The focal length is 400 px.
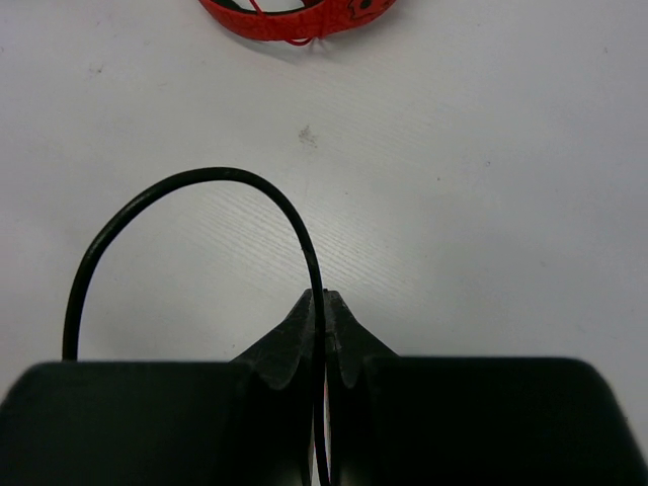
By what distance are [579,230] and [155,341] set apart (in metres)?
0.33

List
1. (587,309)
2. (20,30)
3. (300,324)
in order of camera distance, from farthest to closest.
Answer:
(20,30)
(587,309)
(300,324)

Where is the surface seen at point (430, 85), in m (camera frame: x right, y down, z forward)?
(0.087, -0.123, 0.315)

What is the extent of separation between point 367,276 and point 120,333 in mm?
195

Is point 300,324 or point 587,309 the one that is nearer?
point 300,324

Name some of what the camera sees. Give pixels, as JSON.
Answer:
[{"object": "thin black cable", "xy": [204, 175]}]

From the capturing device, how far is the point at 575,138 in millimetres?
299

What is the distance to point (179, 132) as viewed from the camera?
1.076 feet

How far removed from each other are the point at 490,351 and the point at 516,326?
0.03m

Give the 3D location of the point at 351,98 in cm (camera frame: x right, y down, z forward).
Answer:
(2.5, -11.4, 31.8)

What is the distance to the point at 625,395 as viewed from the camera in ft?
0.89

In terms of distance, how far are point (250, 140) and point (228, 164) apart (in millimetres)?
27

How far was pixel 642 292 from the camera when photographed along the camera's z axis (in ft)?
0.92

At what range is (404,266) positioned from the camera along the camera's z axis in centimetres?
29.7

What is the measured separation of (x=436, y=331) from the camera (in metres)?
0.29

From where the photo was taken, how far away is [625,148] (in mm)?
295

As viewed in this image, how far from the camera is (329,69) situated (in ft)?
1.06

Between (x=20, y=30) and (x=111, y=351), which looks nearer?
(x=111, y=351)
